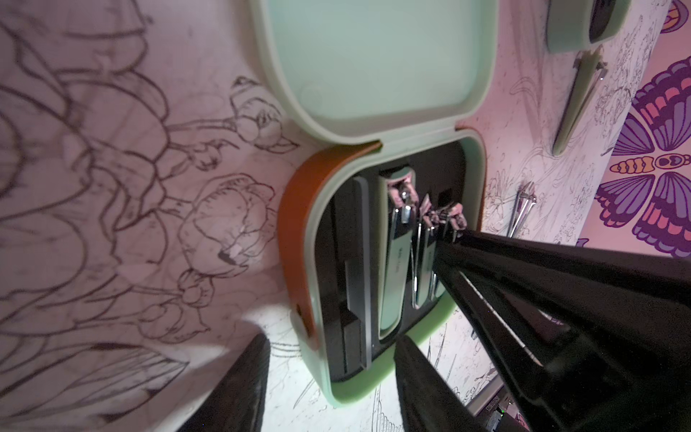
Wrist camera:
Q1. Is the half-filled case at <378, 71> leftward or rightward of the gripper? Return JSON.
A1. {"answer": "right"}

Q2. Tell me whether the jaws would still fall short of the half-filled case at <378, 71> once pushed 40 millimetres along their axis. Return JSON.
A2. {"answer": false}

